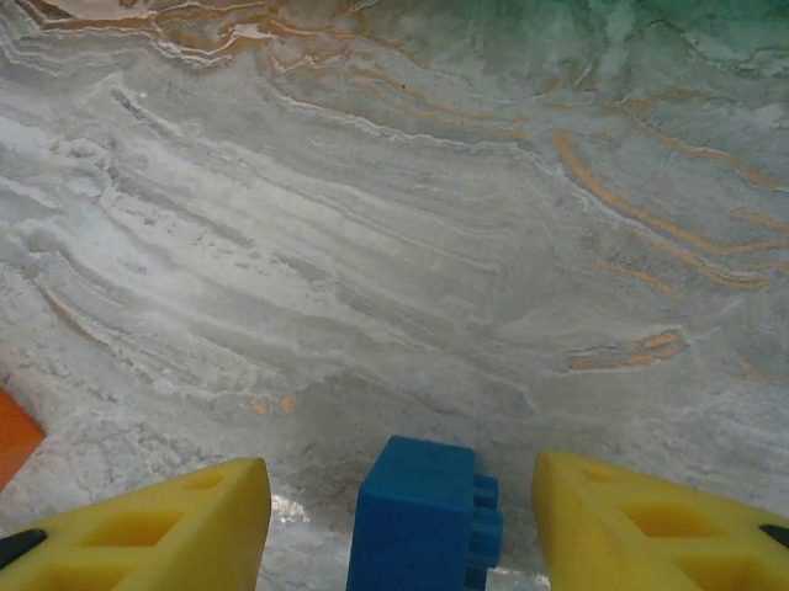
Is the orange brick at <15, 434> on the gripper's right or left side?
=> Left for the orange brick at <15, 434>.
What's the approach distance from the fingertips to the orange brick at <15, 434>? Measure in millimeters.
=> I'd say 25 mm.
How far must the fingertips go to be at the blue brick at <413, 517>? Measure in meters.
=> Approximately 0.015 m.
